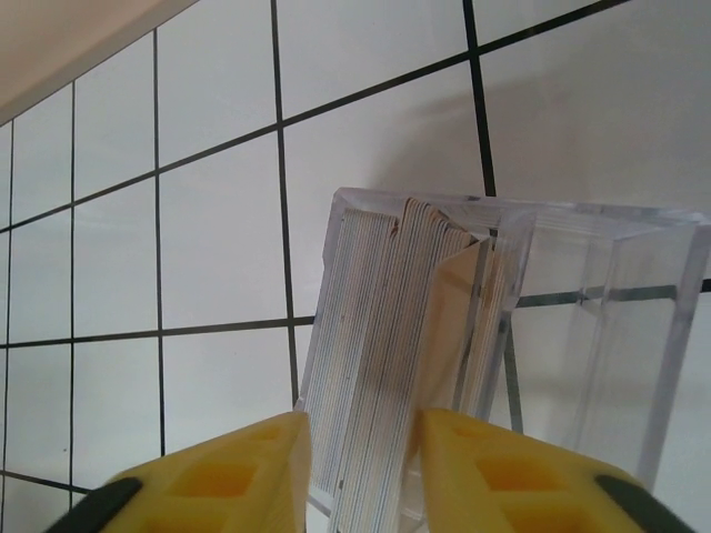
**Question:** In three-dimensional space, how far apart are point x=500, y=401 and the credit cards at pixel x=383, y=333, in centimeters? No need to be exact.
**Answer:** 7 centimetres.

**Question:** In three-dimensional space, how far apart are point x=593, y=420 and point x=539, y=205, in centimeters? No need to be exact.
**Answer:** 7 centimetres.

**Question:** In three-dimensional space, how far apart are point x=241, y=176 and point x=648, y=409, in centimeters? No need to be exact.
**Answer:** 20 centimetres.

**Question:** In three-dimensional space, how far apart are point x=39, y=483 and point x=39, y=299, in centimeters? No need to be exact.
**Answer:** 14 centimetres.

